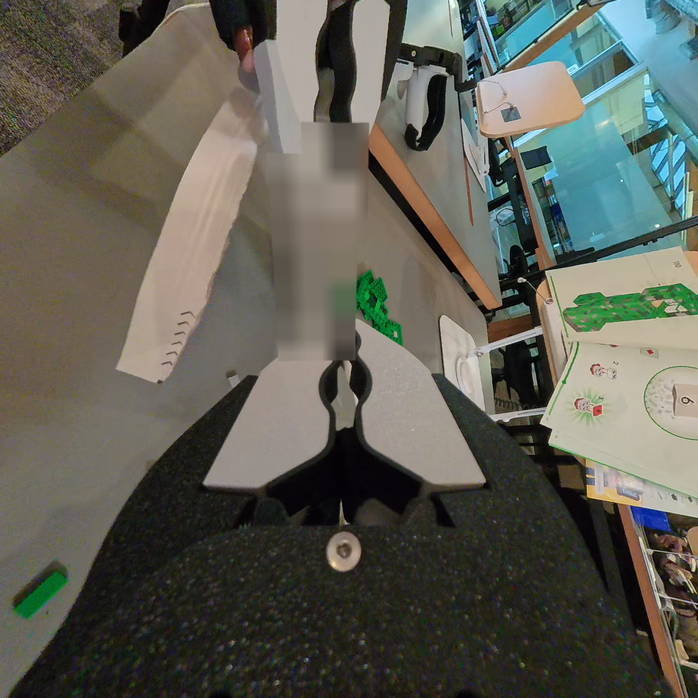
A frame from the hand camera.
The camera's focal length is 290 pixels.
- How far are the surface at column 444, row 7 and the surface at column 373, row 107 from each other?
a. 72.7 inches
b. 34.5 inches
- a
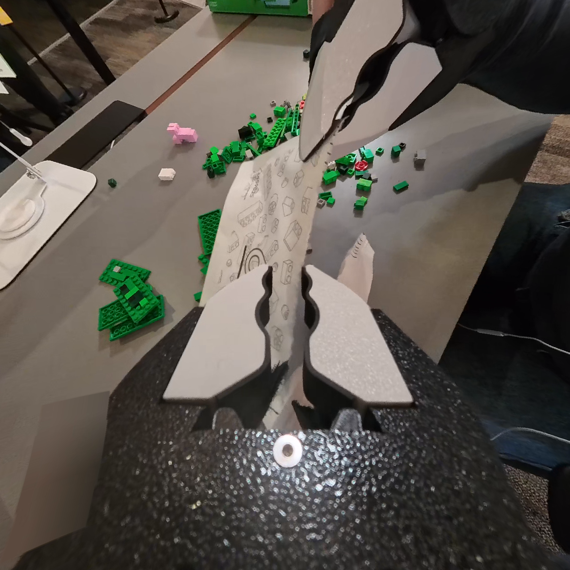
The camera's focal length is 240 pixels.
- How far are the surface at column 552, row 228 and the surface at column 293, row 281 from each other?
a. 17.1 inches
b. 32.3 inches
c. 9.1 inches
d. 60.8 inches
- a
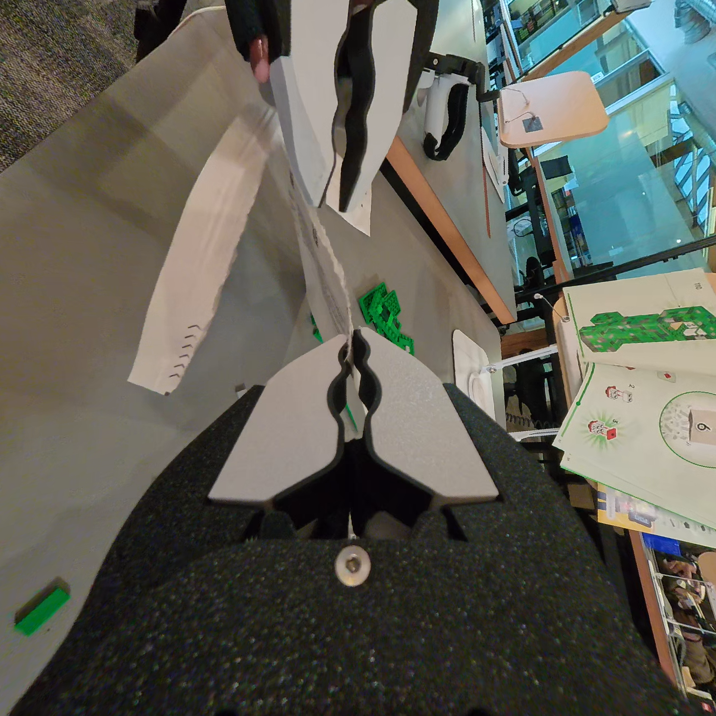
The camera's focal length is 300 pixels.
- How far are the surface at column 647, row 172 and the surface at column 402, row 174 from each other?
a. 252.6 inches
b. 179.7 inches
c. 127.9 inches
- a
